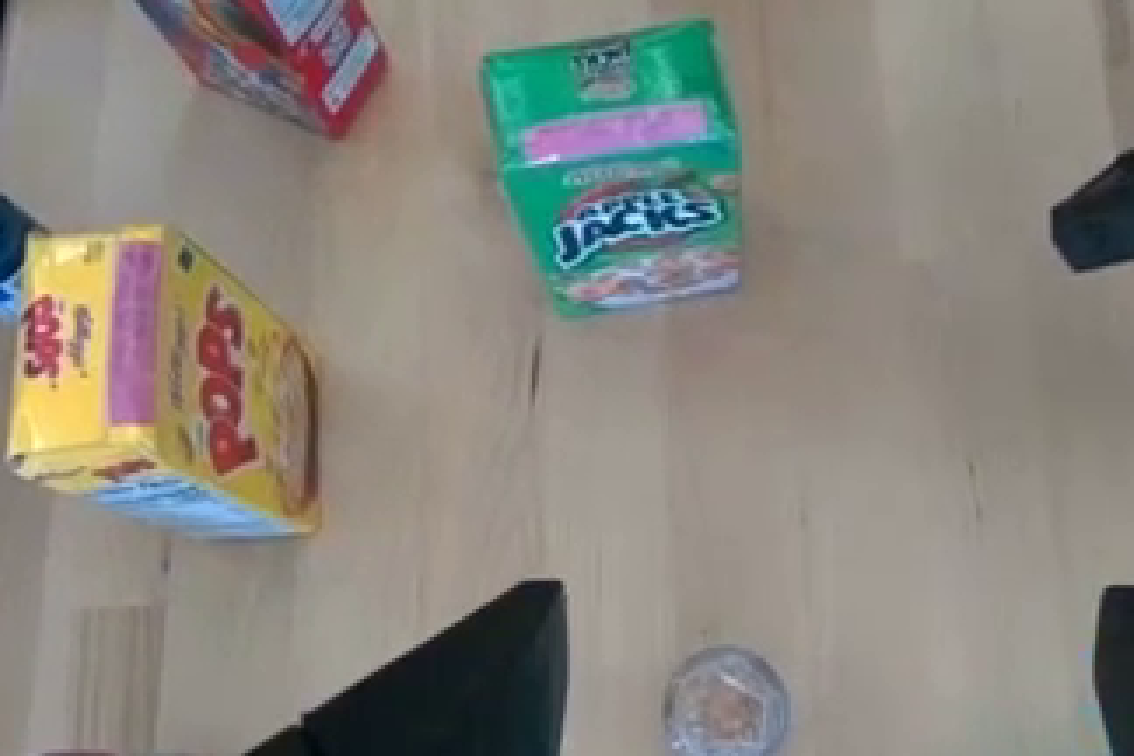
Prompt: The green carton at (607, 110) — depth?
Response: about 0.331 metres

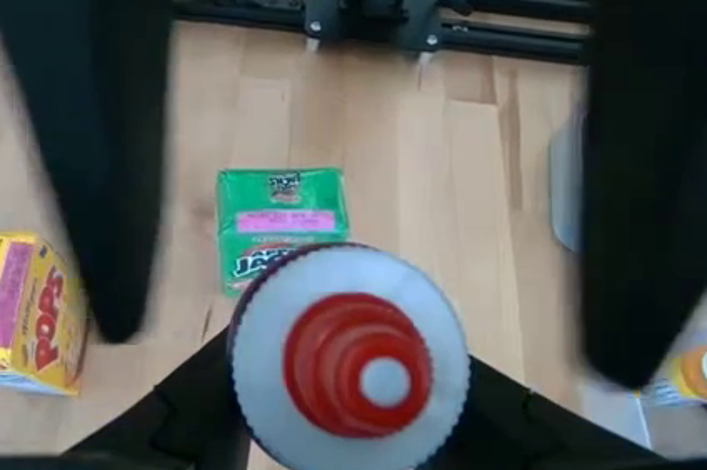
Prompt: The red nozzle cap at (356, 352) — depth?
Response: about 0.054 metres

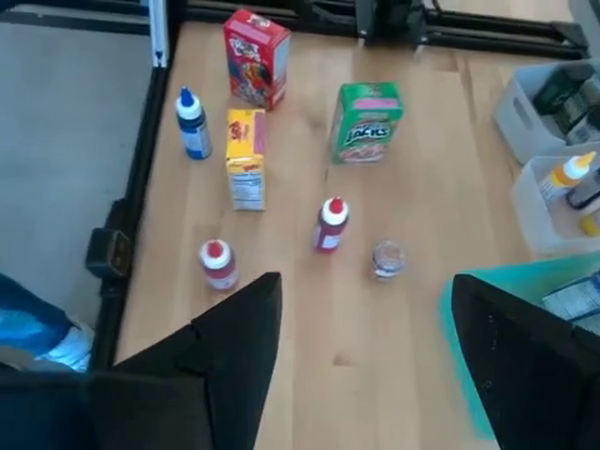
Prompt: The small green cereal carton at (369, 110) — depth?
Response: about 0.486 metres

